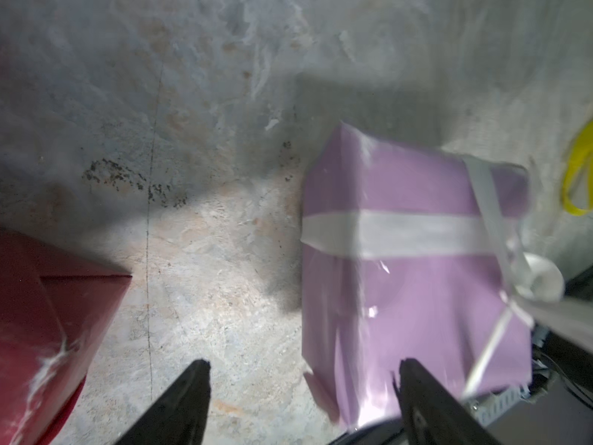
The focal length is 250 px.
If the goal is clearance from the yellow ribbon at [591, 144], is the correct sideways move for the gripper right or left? left
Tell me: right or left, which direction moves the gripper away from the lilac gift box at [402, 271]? left
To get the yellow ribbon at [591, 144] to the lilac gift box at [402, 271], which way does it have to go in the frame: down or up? down
